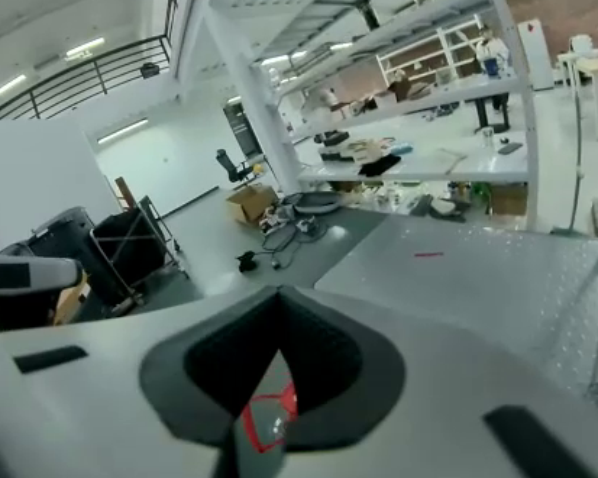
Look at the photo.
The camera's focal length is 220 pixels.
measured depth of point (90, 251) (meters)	1.48
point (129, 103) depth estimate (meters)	2.98
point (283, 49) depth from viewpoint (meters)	1.65
